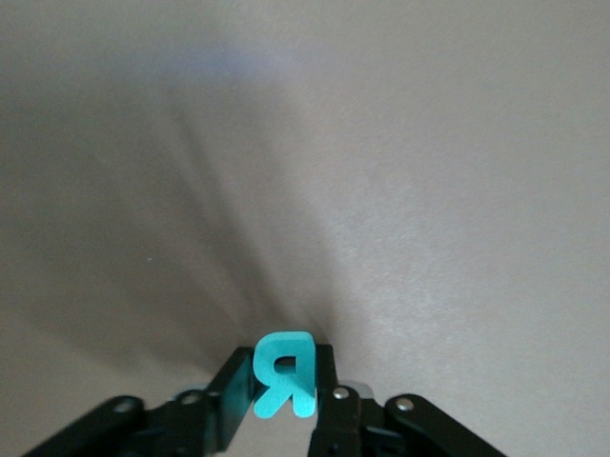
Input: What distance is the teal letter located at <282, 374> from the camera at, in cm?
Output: I'd estimate 14.2 cm.
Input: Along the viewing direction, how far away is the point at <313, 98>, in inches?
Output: Somewhere near 5.8 in.
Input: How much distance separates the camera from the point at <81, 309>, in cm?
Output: About 14.7 cm.
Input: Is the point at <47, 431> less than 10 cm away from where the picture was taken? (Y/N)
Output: N
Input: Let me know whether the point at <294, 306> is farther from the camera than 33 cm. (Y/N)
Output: N
